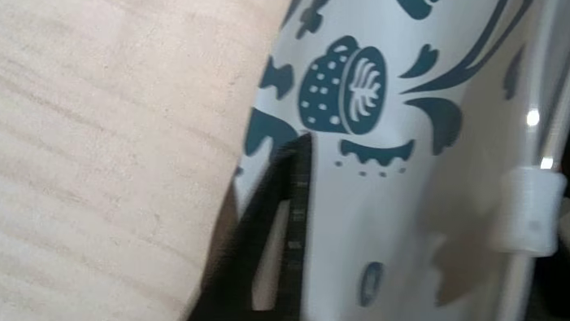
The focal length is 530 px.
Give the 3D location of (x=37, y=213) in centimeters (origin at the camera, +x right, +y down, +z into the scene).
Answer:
(-8.3, 1.8, 18.9)

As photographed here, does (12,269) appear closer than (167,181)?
Yes

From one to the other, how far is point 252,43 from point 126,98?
7.3cm

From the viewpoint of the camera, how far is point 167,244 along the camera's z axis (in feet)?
0.644

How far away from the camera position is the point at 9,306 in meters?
0.170

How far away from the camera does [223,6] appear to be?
0.900 ft

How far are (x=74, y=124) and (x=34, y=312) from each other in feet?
0.240

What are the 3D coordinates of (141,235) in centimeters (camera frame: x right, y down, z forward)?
(-5.1, 2.7, 19.5)

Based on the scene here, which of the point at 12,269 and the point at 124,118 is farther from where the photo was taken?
the point at 124,118

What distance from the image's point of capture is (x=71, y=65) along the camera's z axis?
22.6 centimetres

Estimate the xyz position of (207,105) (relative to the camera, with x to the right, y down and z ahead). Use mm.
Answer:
(-33, -24, 237)

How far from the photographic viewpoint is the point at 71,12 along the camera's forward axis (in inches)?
9.54

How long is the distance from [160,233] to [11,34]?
105 millimetres

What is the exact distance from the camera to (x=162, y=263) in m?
0.192

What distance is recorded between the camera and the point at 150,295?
0.605 ft

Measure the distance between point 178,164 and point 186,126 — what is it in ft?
0.062

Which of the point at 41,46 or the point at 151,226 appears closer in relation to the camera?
the point at 151,226

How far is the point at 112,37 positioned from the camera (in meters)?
0.241

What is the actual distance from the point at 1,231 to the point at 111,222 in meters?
0.033

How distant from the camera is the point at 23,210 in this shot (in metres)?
0.188

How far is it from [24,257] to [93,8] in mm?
120
